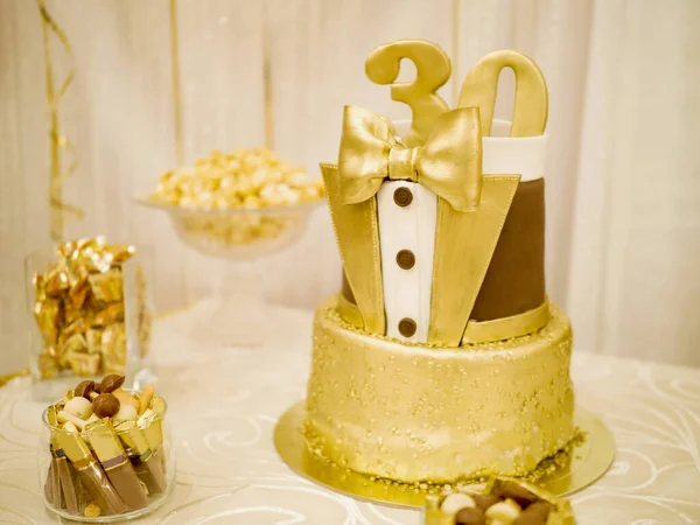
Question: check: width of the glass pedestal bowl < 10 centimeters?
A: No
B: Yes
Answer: A

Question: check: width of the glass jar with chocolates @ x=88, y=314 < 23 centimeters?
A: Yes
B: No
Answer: A

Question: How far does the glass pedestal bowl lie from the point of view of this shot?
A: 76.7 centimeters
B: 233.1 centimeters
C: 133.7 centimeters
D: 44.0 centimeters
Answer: C

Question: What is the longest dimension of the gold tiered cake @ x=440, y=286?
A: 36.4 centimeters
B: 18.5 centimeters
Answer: A

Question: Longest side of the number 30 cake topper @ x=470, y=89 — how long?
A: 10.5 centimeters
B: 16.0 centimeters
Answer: B

